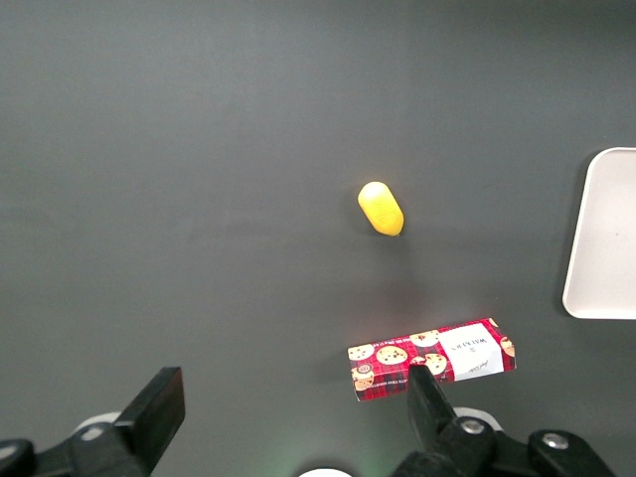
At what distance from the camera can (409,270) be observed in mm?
598

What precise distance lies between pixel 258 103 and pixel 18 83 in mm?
338

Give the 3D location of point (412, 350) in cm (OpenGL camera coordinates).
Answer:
(14.0, -16.2, -58.5)

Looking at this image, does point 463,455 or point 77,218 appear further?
point 77,218

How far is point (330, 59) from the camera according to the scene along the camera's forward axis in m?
0.526

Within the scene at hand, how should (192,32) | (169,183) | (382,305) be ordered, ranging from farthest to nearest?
(382,305) → (169,183) → (192,32)

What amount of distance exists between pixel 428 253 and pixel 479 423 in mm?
509

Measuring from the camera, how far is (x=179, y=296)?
612 millimetres

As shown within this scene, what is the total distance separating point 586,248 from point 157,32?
698mm

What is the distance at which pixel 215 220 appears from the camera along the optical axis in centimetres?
58.2

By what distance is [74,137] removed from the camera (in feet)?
1.819

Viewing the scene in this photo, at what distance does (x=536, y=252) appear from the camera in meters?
0.590

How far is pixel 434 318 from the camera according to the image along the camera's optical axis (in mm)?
616

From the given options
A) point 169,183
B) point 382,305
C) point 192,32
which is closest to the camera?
point 192,32

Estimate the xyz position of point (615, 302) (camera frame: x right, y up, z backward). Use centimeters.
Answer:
(46.5, -9.3, -60.5)

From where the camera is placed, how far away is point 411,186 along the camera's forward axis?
0.568 m

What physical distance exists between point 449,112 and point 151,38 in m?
0.424

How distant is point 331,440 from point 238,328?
263 millimetres

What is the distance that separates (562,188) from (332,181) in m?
0.341

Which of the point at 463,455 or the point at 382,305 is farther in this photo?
the point at 382,305

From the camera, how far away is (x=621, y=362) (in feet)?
2.067

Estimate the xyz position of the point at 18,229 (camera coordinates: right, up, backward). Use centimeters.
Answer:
(-46.0, 2.2, -58.3)
